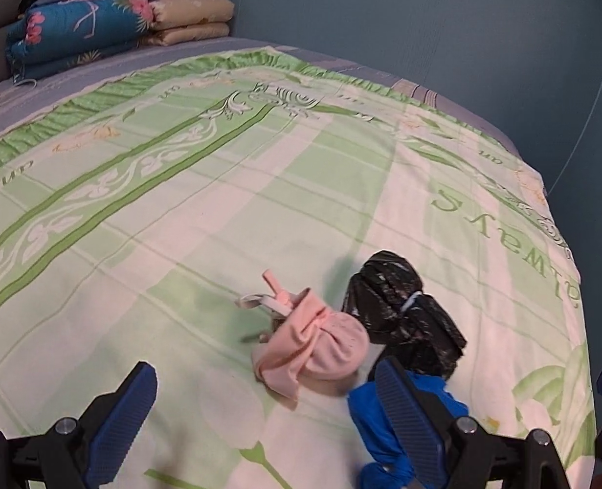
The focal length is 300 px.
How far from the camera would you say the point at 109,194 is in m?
0.28

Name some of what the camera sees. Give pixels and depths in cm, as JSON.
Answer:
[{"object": "black bag", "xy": [402, 306], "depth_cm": 20.7}, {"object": "pink bag", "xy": [309, 345], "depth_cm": 16.6}, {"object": "blue bag", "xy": [388, 443], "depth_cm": 13.9}, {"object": "green-and-white bedspread", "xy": [167, 223], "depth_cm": 26.1}]

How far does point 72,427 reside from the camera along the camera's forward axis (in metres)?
0.05

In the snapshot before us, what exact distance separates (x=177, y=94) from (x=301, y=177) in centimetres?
38.3

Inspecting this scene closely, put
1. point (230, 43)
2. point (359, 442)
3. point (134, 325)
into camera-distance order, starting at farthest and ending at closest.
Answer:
point (230, 43), point (134, 325), point (359, 442)

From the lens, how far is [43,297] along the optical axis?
0.17 m

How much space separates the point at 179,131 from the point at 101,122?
170 mm

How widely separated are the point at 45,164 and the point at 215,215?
29.4cm

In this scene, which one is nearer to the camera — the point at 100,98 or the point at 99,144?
the point at 99,144

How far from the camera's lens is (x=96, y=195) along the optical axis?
10.64 inches

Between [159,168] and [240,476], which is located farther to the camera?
[159,168]

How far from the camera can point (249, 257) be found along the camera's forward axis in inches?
9.88

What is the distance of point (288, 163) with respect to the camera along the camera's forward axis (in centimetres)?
38.1

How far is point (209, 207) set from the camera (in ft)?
0.95

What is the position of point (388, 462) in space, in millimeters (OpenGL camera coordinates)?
(55, -123, -136)

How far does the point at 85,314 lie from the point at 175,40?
5.138 ft

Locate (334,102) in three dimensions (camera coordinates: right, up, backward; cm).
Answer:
(8.0, 31.5, -61.3)

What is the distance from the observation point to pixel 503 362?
0.22m
